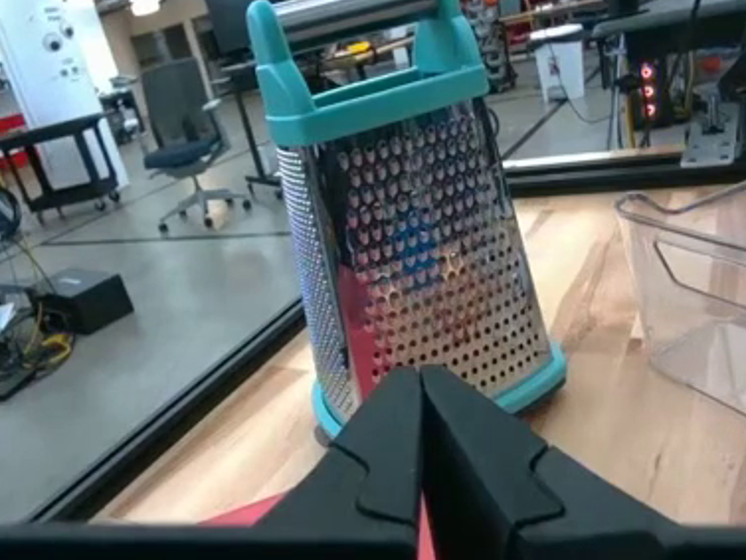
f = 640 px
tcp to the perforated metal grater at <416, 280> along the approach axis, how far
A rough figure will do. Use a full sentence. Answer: To be level with the perforated metal grater at <416, 280>, the gripper must still advance 9 inches.
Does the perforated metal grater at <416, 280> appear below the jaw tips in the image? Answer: No.
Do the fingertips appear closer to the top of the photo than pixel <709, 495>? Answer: Yes.
